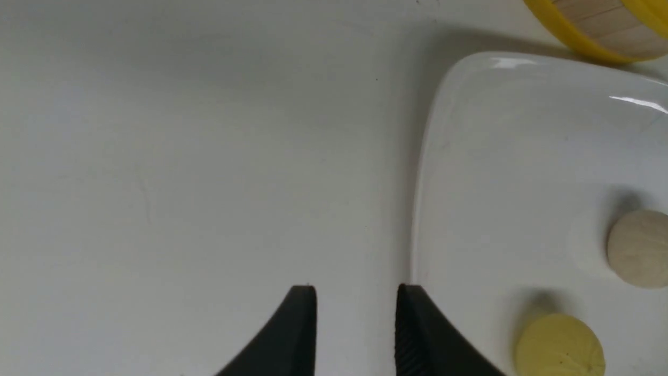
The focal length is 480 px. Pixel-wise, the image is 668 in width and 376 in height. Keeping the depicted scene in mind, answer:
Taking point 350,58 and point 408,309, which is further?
point 350,58

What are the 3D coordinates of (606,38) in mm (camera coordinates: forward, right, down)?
(299, 168, -92)

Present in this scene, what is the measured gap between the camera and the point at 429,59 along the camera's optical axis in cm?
26.8

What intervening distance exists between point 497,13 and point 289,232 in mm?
181

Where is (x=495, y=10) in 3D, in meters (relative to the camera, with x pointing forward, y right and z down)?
(0.287, 0.095, -0.105)

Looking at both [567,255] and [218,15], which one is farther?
[567,255]

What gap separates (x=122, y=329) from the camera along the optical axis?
20.5 centimetres

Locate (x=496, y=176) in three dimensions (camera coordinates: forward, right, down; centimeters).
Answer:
(28.4, 9.6, -0.7)

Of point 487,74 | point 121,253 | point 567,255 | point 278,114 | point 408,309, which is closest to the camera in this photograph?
point 408,309

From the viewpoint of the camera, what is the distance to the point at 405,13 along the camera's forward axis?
0.858 feet

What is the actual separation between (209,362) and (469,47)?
21.8 cm

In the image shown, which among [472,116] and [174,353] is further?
[472,116]

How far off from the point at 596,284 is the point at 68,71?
0.327 metres

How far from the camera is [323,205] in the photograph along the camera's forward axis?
242 mm

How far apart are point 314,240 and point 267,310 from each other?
4.0 cm

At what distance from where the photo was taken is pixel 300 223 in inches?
9.35

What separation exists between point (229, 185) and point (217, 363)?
0.269 ft

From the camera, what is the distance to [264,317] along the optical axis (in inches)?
9.06

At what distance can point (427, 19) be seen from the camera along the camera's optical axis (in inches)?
10.53

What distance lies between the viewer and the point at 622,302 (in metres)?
0.331

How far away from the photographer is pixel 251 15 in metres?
0.226

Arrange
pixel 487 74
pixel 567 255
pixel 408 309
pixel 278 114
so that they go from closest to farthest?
pixel 408 309 → pixel 278 114 → pixel 487 74 → pixel 567 255

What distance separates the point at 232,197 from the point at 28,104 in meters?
0.088
